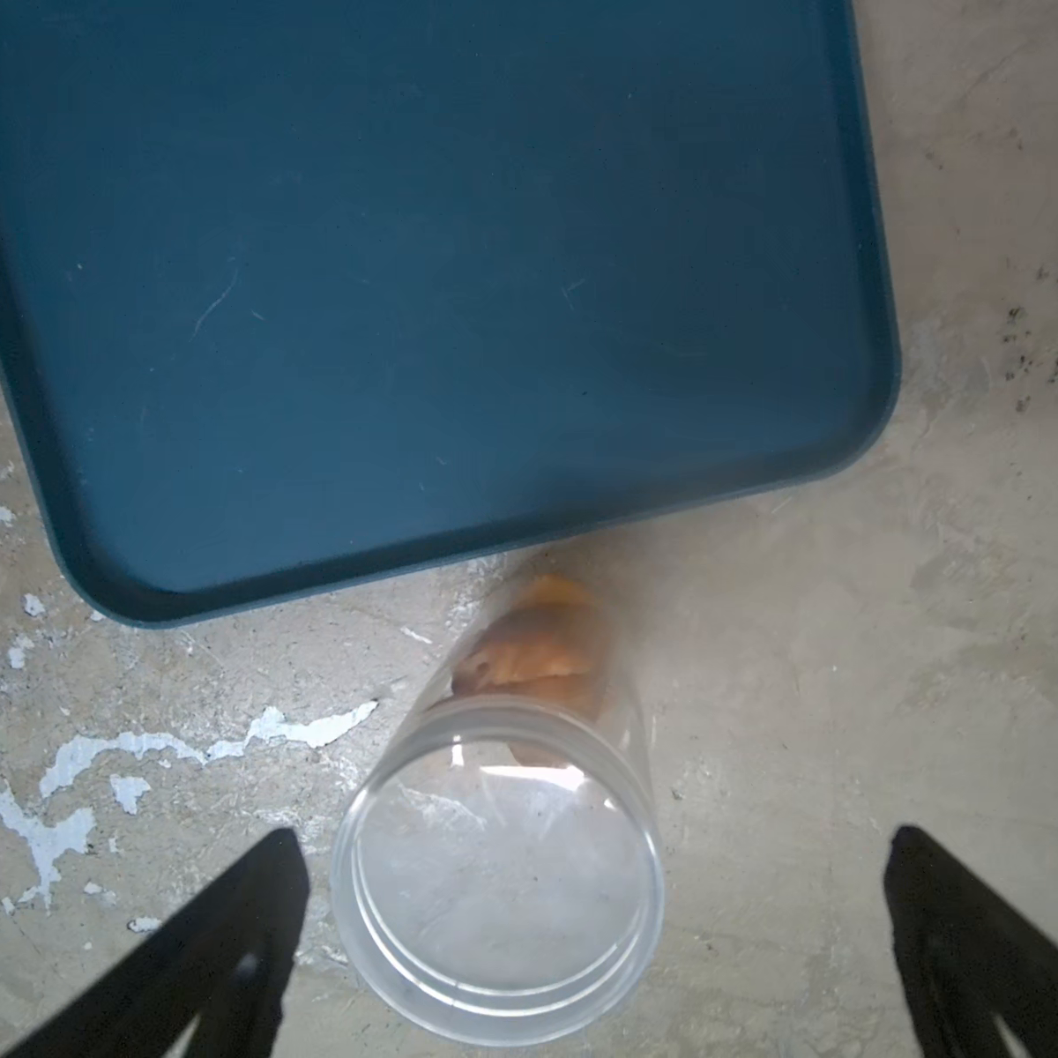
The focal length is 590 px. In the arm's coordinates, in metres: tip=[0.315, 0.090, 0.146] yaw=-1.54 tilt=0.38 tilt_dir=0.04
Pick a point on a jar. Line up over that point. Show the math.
Jar: at (499, 914)
Spot straight below the gripper: (594, 807)
Offset right in the picture ≈ -0.019 m
Offset up in the picture ≈ -0.022 m
Picture right, in the arm's axes = (cos(yaw), sin(yaw)) = (cos(-1.54), sin(-1.54)) = (0.031, -1.000)
Picture up, in the arm's axes = (-sin(yaw), cos(yaw)) = (1.000, 0.031)
Move = offset right * picture right + offset up * picture up = -0.019 * (0.031, -1.000) + (-0.022) * (1.000, 0.031) = (-0.023, 0.018) m
Target = tip + move = (0.315, 0.090) + (-0.023, 0.018) = (0.292, 0.108) m
Length of the move = sqrt((-0.023)^2 + 0.018^2) = 0.029 m
Lined up before the move (within 0.02 m)? 0.029 >= 0.02, so no
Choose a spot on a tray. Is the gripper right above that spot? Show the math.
Tray: at (389, 275)
Spot straight below the gripper: (594, 807)
Offset right in the picture ≈ -0.074 m
Offset up in the picture ≈ 0.124 m
Picture right, in the arm's axes = (cos(yaw), sin(yaw)) = (cos(-1.54), sin(-1.54)) = (0.031, -1.000)
Picture up, in the arm's axes = (-sin(yaw), cos(yaw)) = (1.000, 0.031)
Move = offset right * picture right + offset up * picture up = -0.074 * (0.031, -1.000) + 0.124 * (1.000, 0.031) = (0.122, 0.078) m
Target = tip + move = (0.315, 0.090) + (0.122, 0.078) = (0.437, 0.168) m
Length of the move = sqrt(0.122^2 + 0.078^2) = 0.145 m
Lined up (within 0.02 m)? 0.145 >= 0.02, so no
